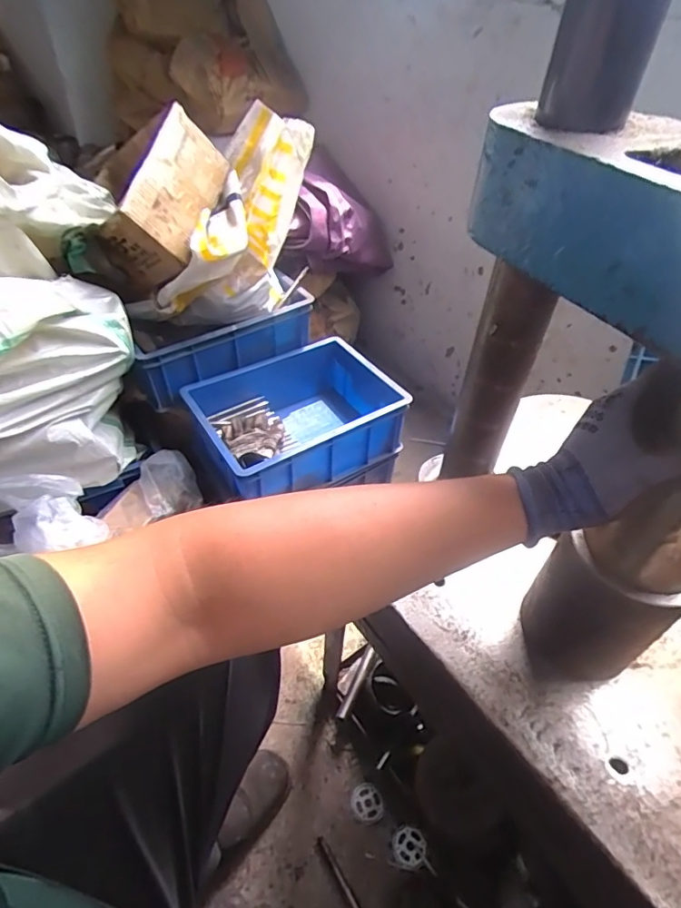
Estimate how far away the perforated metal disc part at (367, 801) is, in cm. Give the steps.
Opposite edges: (367, 782), (367, 824)
Real size ~ 6.6 cm
Size in the image = 824 - 782 = 42 px
Focal length ~ 510 px
Distance from the camera = focal length * real size / size in the image = 510 * 6.6 / 42 = 80.1 cm
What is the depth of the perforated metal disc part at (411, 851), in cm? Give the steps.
Opposite edges: (409, 825), (409, 871)
Real size ~ 6.8 cm
Size in the image = 871 - 825 = 46 px
Distance from the camera = focal length * real size / size in the image = 510 * 6.8 / 46 = 75.4 cm
